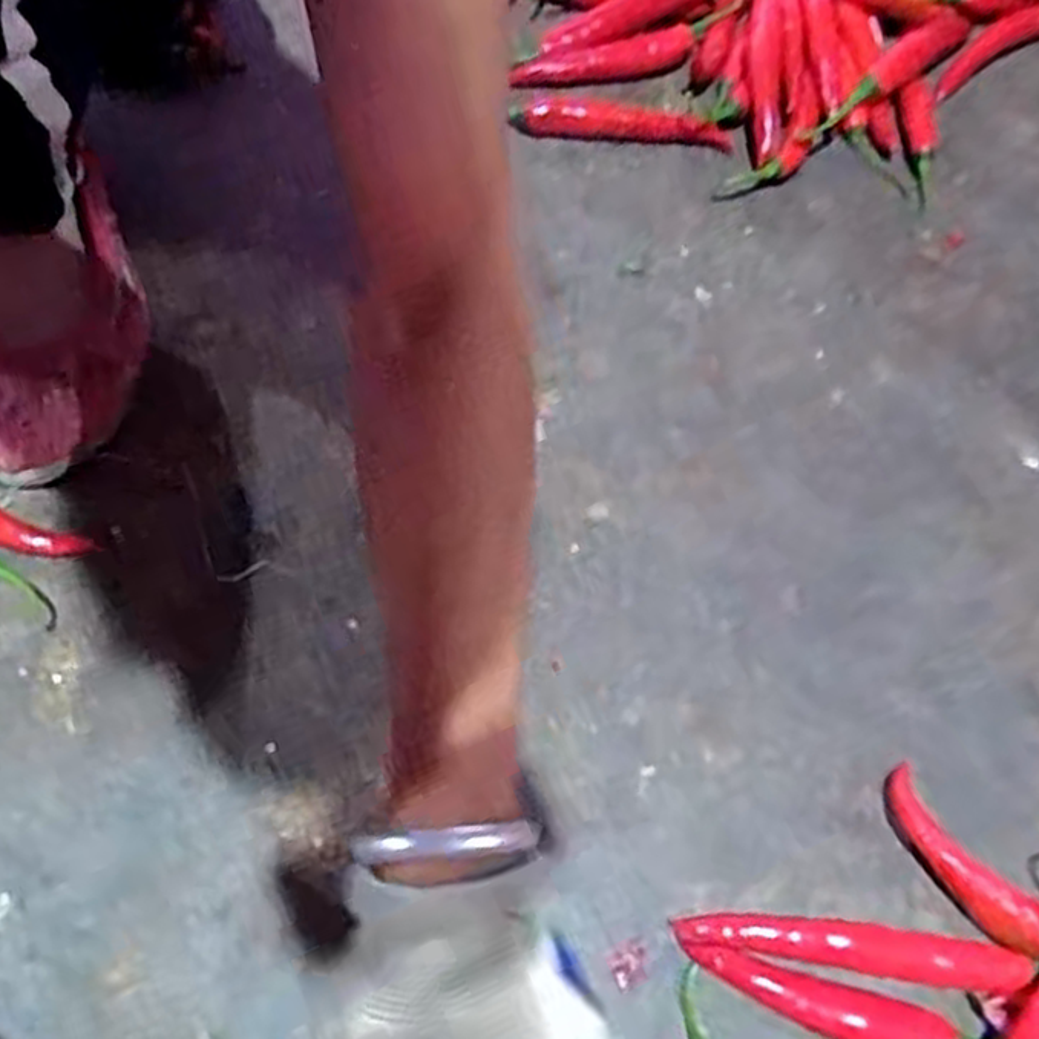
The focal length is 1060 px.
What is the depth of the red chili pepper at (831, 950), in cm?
42.0
